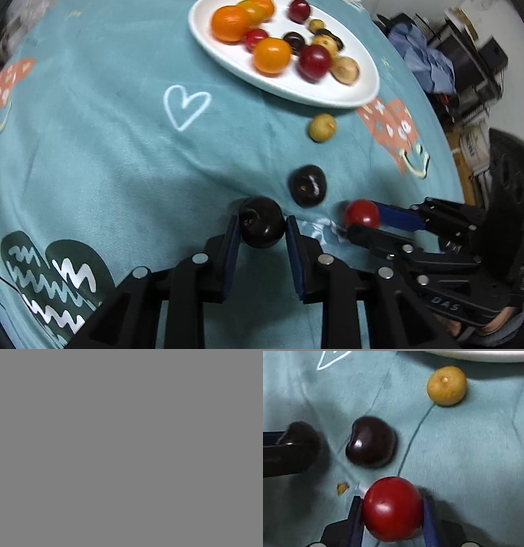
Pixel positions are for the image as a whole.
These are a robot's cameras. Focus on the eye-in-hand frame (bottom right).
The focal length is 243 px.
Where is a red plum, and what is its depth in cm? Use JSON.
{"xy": [393, 509], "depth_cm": 10.8}
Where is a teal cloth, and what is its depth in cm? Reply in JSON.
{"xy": [477, 441], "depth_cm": 14.4}
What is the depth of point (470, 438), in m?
0.146
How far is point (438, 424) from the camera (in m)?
0.157
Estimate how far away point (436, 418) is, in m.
0.159
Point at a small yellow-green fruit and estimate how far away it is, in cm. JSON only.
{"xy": [446, 386], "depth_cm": 14.7}
